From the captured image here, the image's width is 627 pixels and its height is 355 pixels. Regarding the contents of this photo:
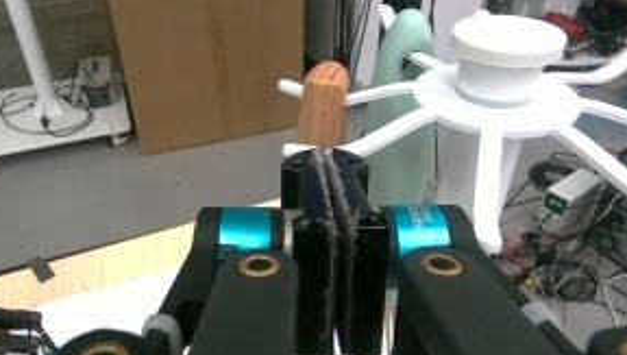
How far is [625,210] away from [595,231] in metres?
0.13

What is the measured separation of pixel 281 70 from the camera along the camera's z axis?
2.01 meters

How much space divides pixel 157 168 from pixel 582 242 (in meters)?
1.52

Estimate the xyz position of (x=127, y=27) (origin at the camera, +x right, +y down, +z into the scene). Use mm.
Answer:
(-680, -549, 1662)

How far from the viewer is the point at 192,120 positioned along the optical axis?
6.446ft

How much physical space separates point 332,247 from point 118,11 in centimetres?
178.7

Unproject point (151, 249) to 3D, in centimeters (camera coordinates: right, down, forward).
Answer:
(-23.5, 10.4, 66.7)

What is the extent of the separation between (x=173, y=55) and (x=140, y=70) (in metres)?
0.14

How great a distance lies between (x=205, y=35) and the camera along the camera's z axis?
178.8cm

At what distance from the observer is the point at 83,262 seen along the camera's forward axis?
64.5 cm

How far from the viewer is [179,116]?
1935 mm

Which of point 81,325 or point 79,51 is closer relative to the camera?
point 81,325

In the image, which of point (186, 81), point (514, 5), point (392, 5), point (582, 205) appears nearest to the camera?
point (392, 5)

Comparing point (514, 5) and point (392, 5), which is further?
point (514, 5)

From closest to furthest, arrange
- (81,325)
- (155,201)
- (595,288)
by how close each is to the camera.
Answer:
(81,325)
(595,288)
(155,201)

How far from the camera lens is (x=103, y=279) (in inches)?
24.40

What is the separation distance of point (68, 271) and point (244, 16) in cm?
139.9

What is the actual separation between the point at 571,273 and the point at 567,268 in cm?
1.8

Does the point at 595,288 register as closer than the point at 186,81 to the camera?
Yes

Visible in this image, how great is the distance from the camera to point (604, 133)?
2158 millimetres

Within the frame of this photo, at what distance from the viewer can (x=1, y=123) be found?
6.547 ft

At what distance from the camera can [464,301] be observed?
0.07 m

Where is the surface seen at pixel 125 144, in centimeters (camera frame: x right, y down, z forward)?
(-83.2, -14.4, 201.9)
